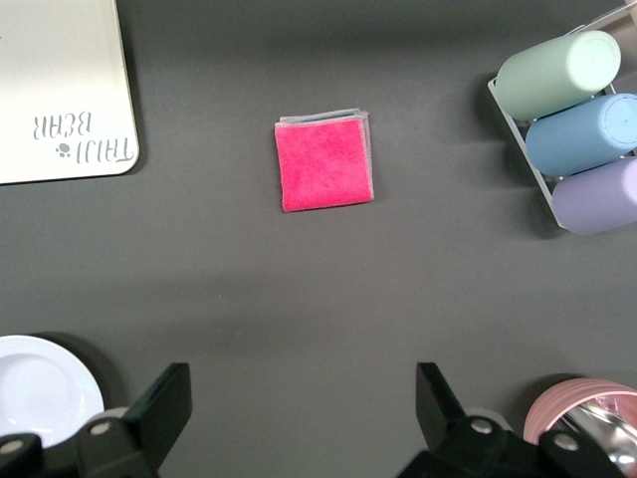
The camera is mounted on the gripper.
Q1. Could you estimate how far point (218, 418) is from the camera?
A1. Around 59.2 cm.

Q2. How much is the distance from point (75, 232) to point (414, 285)?
A2. 49.0 cm

Q3. For the log: distance between point (362, 129) and point (38, 377)?
A3. I get 60.0 cm.

